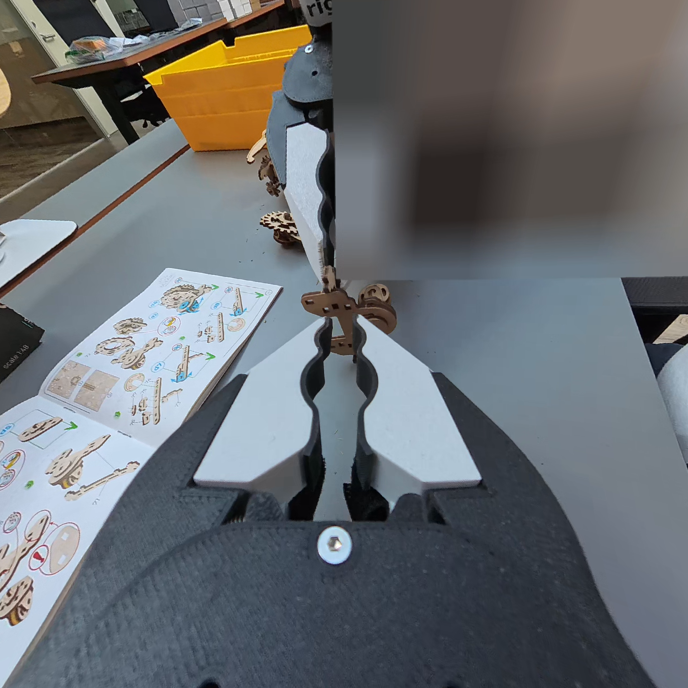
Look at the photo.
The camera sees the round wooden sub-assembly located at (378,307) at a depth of 15.0 cm.
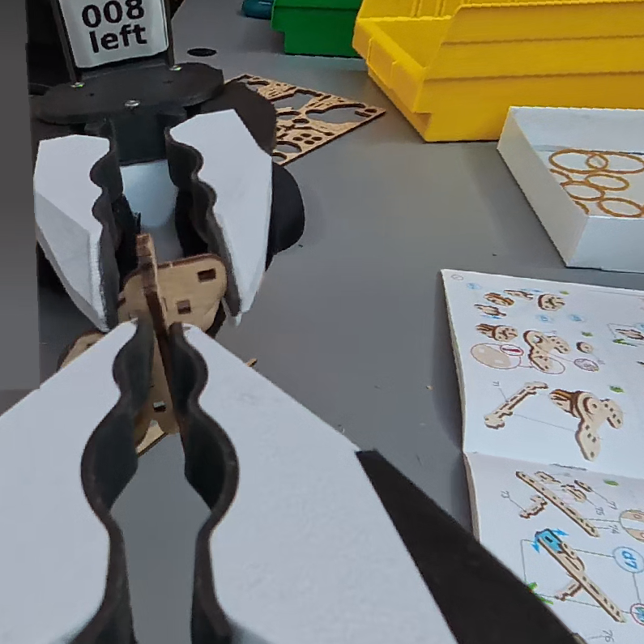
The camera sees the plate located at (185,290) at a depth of 15.1 cm.
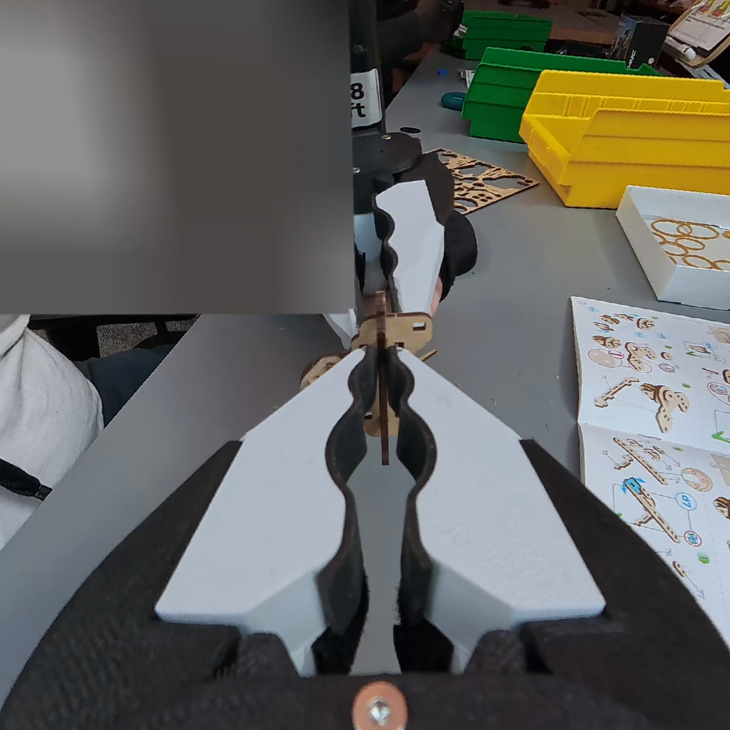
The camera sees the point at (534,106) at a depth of 63.7 cm.
